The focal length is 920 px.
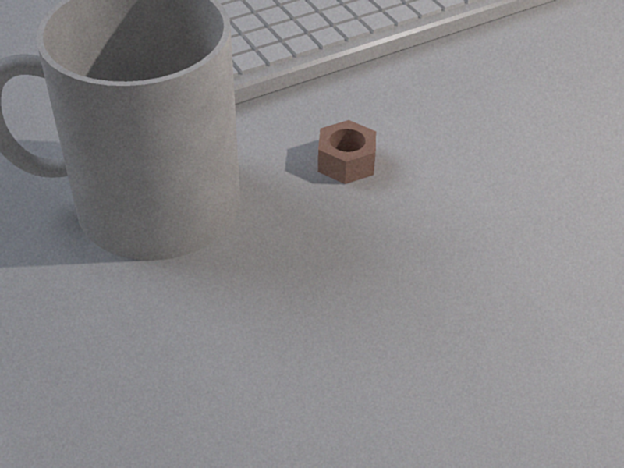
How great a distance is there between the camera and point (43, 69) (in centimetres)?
42.1

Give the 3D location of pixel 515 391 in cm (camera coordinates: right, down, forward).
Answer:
(9.3, 7.2, 42.0)

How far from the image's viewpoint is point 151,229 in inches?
18.05

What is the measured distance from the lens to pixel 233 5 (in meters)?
0.614

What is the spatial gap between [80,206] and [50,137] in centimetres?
9.2

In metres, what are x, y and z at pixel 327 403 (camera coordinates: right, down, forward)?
(0.007, 0.076, 0.414)

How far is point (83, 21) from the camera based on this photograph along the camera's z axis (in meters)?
0.456

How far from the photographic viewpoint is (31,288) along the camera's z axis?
45.9 cm

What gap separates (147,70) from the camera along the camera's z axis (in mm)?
493

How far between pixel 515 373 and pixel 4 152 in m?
0.276

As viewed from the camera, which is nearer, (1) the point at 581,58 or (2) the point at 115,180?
(2) the point at 115,180

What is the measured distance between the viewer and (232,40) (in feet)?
1.922

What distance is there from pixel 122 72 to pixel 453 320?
217mm

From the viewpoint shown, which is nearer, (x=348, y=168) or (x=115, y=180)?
(x=115, y=180)

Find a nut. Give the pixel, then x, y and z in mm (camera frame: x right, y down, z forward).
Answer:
(348,142), at (21, -53, 532)

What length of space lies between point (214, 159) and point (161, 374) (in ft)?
0.350

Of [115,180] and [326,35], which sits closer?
[115,180]

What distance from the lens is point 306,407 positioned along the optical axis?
41.2 centimetres

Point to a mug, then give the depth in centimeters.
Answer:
[143,132], 41.5 centimeters
